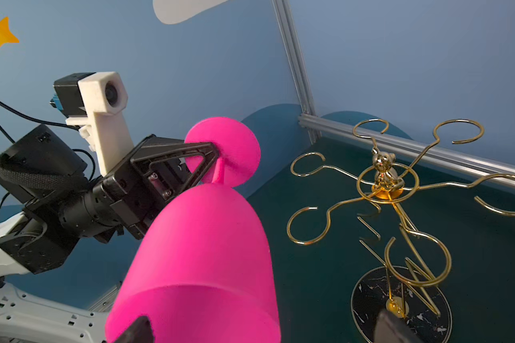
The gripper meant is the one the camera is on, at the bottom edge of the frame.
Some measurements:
1. To center the gripper on the rack at pixel (385, 179), go left or right?
Right
2. Compute the distance along the gripper's forward axis from the finger tips to the rack at pixel (385, 179). Round it. Don't use digits.
Twenty-one centimetres
